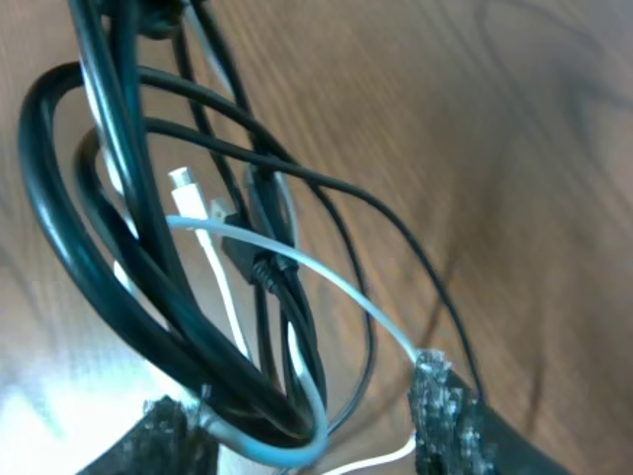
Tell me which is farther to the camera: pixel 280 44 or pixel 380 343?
pixel 280 44

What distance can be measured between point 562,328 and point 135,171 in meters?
0.290

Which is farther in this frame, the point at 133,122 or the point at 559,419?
the point at 559,419

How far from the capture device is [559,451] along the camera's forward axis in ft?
0.886

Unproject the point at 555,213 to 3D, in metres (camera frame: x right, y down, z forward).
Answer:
(0.162, -0.016, 0.321)

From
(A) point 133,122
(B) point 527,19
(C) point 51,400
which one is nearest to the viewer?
(A) point 133,122

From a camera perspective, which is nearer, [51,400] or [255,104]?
[51,400]

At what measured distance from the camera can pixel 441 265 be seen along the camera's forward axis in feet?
1.042

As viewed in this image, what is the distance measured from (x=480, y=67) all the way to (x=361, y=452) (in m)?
0.296

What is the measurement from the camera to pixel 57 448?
0.995 ft

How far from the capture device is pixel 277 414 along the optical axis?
0.309 feet

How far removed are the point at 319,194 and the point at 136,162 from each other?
268mm

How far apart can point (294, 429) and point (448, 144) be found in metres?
0.293

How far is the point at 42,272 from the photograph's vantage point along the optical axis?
35.3cm

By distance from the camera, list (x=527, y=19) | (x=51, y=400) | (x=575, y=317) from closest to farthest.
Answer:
(x=575, y=317) < (x=51, y=400) < (x=527, y=19)

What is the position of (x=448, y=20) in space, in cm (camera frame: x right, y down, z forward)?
(11.0, -18.0, 39.2)

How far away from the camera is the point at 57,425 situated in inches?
12.16

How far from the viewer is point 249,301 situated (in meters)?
0.325

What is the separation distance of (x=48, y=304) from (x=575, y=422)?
36.0cm

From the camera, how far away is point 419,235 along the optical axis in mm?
327

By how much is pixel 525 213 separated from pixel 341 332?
150 mm

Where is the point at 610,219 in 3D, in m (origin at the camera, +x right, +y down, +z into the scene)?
(0.196, -0.012, 0.315)

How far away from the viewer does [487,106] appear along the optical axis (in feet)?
1.174
